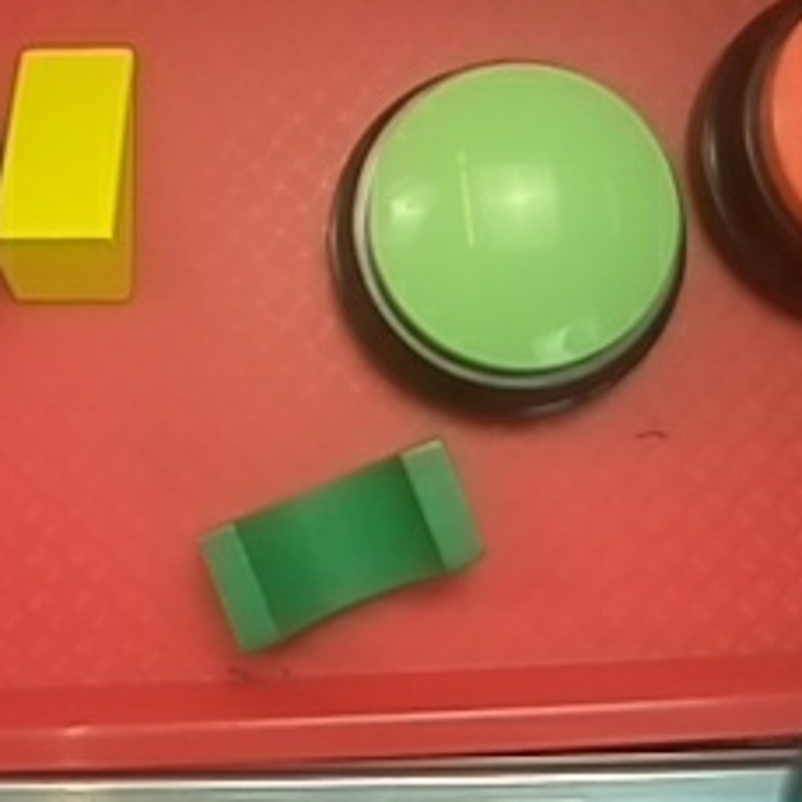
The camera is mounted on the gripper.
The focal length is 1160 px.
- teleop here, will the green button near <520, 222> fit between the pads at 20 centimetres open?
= Yes
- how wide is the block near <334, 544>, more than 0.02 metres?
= Yes
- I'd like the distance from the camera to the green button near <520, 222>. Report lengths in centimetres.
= 26
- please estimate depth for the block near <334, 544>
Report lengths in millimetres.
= 279
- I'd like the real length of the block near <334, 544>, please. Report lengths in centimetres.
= 6
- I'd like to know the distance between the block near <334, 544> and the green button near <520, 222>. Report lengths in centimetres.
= 9
